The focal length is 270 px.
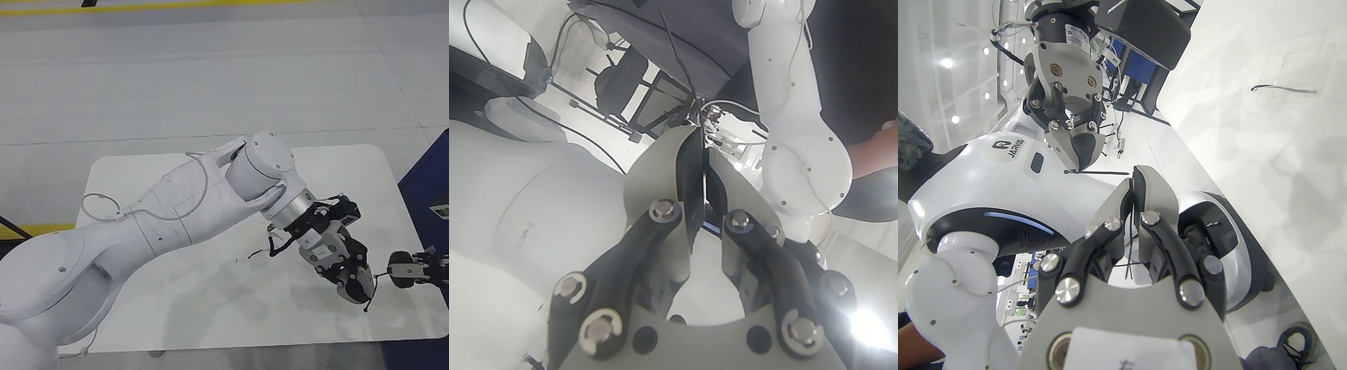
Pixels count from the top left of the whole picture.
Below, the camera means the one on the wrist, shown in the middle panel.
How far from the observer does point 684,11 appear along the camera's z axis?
460mm

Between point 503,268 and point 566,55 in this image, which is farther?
point 566,55

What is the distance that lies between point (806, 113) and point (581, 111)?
1.796m

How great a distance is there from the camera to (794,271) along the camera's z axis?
71mm

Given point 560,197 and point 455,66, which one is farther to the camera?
point 455,66

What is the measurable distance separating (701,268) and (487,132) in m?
0.363

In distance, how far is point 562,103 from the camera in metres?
1.728

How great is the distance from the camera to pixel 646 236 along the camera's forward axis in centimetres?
8.6

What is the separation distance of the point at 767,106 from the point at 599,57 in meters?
1.746

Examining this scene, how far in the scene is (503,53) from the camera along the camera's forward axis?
74.9cm

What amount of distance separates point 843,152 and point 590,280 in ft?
1.106

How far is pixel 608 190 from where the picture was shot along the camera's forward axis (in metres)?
0.400

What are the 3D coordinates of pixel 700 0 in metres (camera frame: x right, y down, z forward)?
(0.045, -0.328, 0.439)

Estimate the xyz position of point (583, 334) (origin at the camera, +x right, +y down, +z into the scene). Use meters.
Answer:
(-0.019, 0.032, 0.063)

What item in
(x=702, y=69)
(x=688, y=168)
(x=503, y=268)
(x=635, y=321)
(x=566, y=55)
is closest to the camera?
(x=635, y=321)

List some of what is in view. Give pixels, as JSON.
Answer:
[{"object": "strap", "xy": [674, 53]}]

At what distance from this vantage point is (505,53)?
75.6cm

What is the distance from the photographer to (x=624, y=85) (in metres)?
1.617
